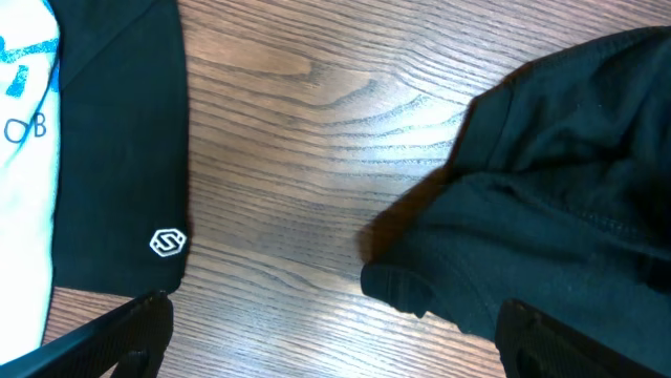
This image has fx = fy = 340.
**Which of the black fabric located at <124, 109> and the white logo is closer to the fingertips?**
the white logo

